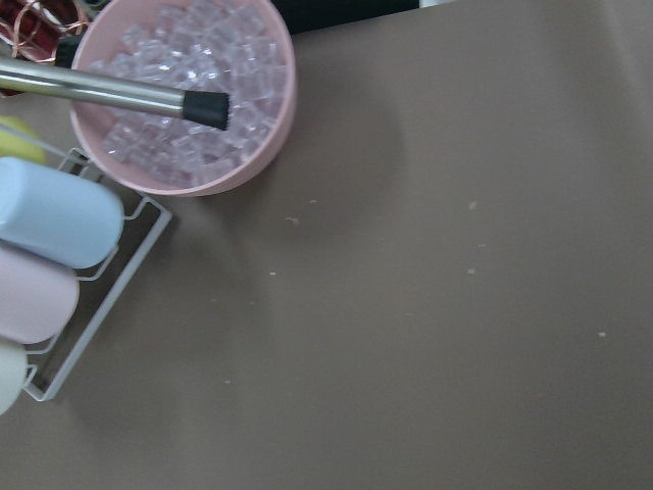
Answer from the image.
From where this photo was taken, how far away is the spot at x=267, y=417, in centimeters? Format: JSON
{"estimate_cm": 43.2}
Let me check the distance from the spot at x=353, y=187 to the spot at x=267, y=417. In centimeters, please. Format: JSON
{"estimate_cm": 22.6}
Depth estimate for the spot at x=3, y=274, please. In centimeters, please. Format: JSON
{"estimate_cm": 33.4}
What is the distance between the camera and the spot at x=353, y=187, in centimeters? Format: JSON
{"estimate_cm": 44.8}
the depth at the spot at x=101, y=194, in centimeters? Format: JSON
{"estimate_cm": 38.0}
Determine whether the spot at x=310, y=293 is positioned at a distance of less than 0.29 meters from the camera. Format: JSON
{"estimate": false}
